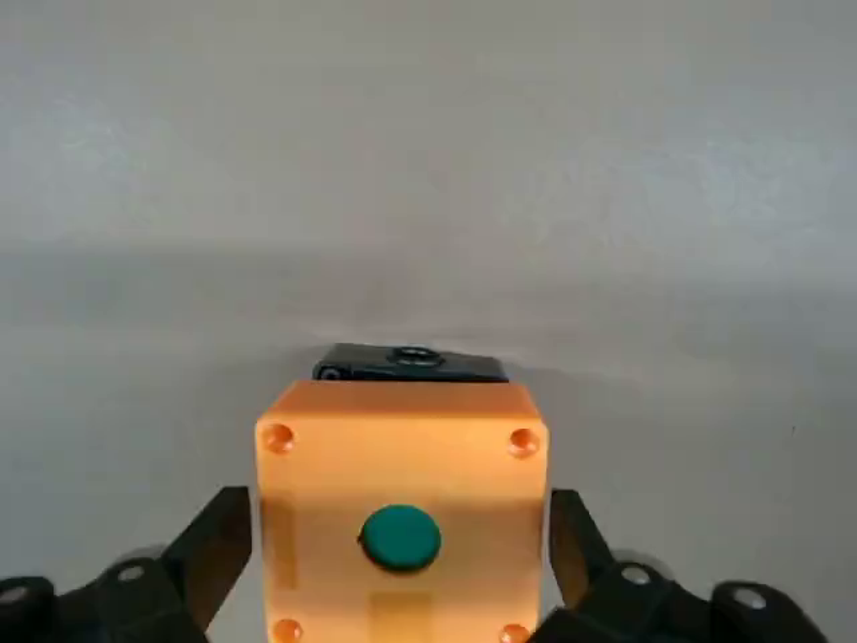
Q: If you slide a sheet of paper up over the printed photo from its bottom edge, which of the green button seen at (399,536) or the black block seen at (413,363) gets hidden first?
A: the green button
Q: Trimming the image upward from its lower edge, which of the green button seen at (399,536) or the black block seen at (413,363) is the first to be trimmed off?
A: the green button
